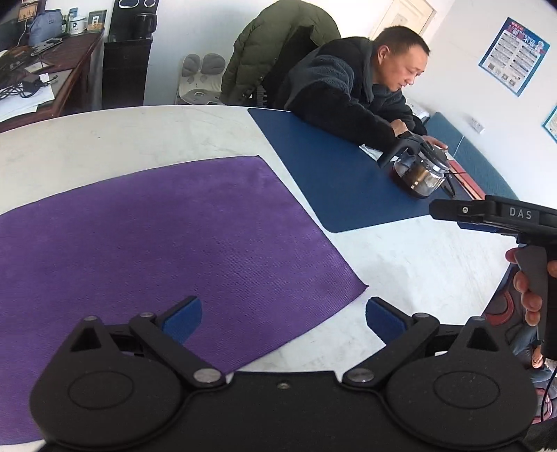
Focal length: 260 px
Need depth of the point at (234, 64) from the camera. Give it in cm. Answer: It's about 101.1 centimetres away.
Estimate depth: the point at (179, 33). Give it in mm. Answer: About 1300 millimetres from the camera.
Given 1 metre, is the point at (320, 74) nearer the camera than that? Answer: Yep
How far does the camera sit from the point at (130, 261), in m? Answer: The point at (130, 261) sits about 0.259 metres away.
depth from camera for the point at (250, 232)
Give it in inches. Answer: 13.7 inches.
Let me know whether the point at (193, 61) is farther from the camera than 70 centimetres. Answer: Yep
